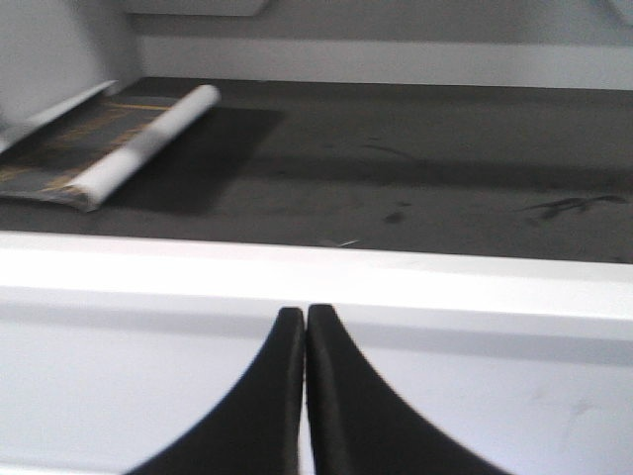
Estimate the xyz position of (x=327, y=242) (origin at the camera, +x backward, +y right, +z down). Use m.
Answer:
(-0.450, 0.021, 0.025)

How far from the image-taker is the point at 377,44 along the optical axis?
102.3cm

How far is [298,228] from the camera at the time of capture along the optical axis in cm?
47.5

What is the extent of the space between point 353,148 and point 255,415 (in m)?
0.629

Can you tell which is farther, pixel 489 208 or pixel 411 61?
pixel 411 61

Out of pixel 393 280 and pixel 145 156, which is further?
pixel 145 156

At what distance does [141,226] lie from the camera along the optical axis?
473mm

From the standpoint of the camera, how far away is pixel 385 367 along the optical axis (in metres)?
0.385

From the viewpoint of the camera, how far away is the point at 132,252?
0.391 metres

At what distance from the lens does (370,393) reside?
79 millimetres

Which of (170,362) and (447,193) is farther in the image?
(447,193)

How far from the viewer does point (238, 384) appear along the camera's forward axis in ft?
0.272

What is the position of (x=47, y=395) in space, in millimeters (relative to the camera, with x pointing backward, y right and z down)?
(-434, -227, 159)

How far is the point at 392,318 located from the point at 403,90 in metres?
0.740

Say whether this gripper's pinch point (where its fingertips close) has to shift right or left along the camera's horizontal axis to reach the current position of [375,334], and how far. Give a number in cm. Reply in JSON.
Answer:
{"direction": "right", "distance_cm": 5.2}

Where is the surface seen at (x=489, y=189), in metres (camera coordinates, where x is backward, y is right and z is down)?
(-0.563, 0.211, -0.030)

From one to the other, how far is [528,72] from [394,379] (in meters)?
0.869

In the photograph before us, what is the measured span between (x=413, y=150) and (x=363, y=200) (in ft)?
0.606

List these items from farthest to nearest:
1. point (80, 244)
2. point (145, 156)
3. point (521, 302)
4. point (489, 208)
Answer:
point (145, 156) > point (489, 208) > point (80, 244) > point (521, 302)

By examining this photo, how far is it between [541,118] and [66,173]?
73.8 cm

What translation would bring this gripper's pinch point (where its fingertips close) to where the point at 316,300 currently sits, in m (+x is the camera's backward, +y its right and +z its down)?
(-0.236, 0.008, 0.032)

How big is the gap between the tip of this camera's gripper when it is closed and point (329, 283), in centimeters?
24.7

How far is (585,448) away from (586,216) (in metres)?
0.225

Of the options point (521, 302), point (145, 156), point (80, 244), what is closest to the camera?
point (521, 302)

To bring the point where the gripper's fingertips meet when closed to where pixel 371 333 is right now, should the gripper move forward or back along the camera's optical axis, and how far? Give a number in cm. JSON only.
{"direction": "forward", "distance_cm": 24.8}

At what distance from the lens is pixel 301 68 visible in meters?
1.058

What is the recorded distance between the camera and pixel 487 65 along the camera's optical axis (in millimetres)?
1030
